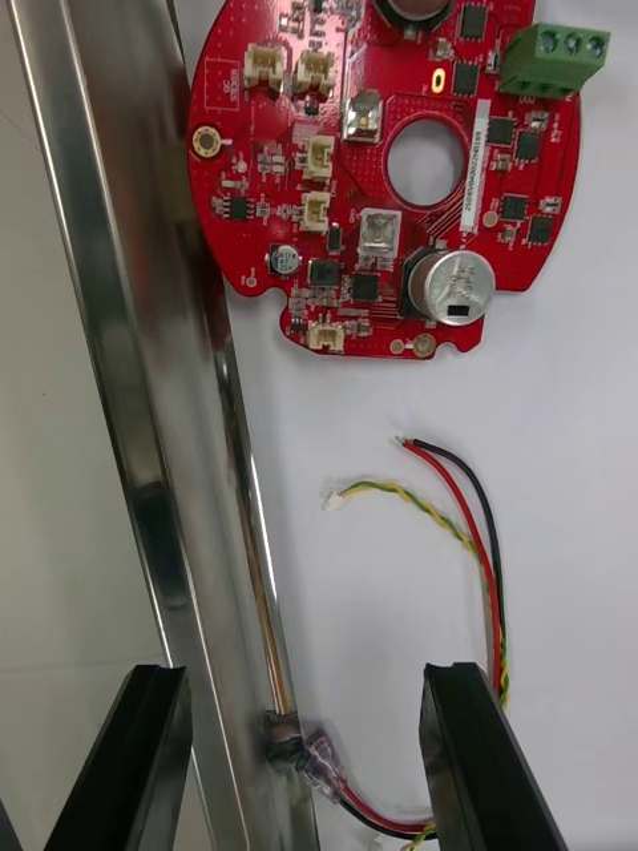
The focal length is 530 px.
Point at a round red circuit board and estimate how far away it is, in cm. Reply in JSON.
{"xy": [386, 174], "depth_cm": 11.9}
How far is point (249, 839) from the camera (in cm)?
15.3
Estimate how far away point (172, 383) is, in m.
0.119
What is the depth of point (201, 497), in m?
0.130
